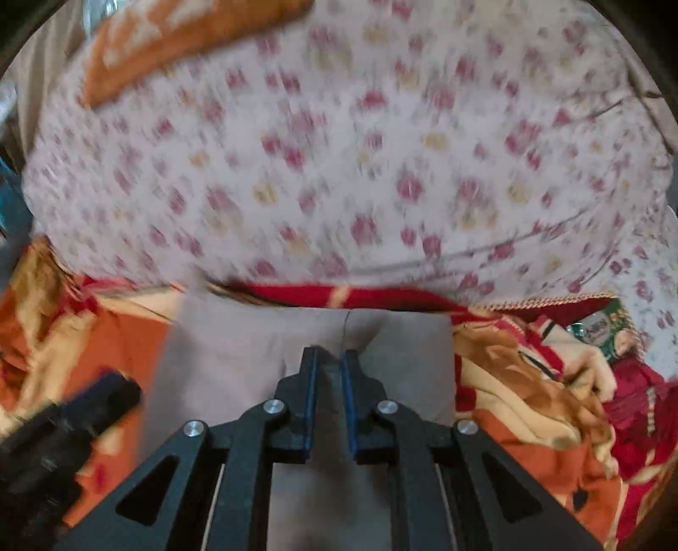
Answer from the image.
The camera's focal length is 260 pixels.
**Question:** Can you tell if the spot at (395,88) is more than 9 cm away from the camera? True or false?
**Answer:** True

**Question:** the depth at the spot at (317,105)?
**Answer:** Approximately 22.2 cm.

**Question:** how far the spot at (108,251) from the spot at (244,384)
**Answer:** Around 37.9 cm.

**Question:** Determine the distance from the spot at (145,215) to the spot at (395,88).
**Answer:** My estimate is 34.0 cm.

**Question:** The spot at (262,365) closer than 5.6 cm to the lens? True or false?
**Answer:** False

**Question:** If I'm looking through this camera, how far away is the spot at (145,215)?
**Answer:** Close to 27.4 cm.

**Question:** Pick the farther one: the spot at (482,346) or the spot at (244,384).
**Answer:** The spot at (482,346), it's more distant.

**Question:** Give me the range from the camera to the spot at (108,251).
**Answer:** Depth: 30.9 cm.

